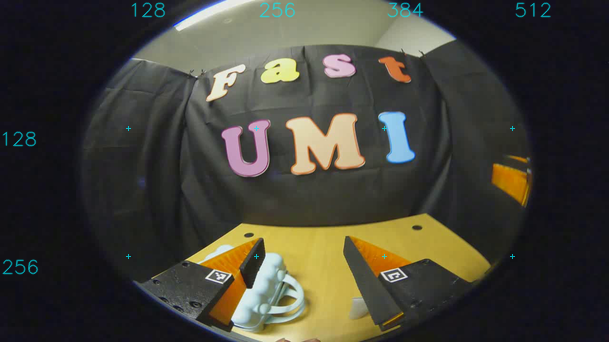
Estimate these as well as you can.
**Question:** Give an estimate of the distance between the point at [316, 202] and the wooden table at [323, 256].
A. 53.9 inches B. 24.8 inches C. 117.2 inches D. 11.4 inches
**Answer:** D

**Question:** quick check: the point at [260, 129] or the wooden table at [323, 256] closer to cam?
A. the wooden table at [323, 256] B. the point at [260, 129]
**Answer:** A

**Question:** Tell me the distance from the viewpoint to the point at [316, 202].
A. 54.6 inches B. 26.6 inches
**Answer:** B

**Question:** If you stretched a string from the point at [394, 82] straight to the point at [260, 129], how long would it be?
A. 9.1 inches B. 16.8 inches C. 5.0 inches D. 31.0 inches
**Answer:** D

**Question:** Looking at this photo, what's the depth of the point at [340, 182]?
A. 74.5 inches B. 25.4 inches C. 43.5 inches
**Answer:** B

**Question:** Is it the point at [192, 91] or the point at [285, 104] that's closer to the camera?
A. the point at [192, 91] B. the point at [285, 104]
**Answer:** B

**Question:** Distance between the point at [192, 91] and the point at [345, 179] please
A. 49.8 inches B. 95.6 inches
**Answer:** A

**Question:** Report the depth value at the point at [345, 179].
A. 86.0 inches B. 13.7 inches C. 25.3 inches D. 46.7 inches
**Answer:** C

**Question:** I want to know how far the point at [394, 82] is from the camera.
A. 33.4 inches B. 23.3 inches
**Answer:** B

